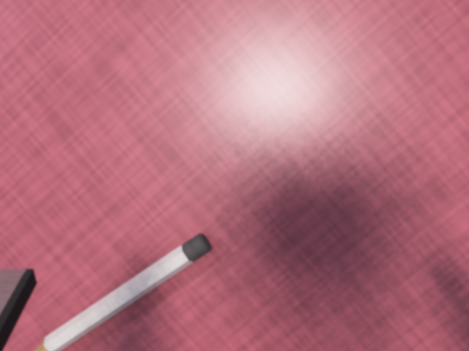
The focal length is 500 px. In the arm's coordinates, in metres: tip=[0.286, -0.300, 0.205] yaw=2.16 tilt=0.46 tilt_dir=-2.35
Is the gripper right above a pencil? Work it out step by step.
Pencil: pixel (122, 296)
Spot straight below the gripper: (284, 198)
Gap right in the image ≈ -0.079 m
Gap up in the image ≈ -0.050 m
Image right, in the arm's axes = (cos(yaw), sin(yaw)) = (cos(2.16), sin(2.16)) = (-0.556, 0.831)
Image up, in the arm's axes = (-sin(yaw), cos(yaw)) = (-0.831, -0.556)
Move = gap right * image right + gap up * image up = -0.079 * (-0.556, 0.831) + (-0.050) * (-0.831, -0.556) = (0.085, -0.038) m
Target = tip + move = (0.286, -0.300) + (0.085, -0.038) = (0.371, -0.338) m
Distance to move = sqrt(0.085^2 + (-0.038)^2) = 0.093 m
Lined up (within 0.02 m)? 0.093 >= 0.02, so no
